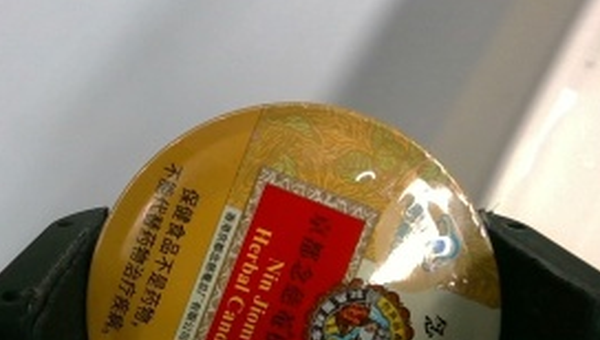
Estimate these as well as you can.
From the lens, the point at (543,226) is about 11.0 in away.
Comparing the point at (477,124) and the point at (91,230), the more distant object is the point at (477,124).
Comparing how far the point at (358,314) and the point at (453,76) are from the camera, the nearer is the point at (358,314).
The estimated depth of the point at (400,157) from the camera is 2.7 in.
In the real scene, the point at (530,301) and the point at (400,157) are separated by 1.3 in, point to point.
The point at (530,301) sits 3.1 in from the camera.
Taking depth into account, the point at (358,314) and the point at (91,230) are 1.9 in apart.
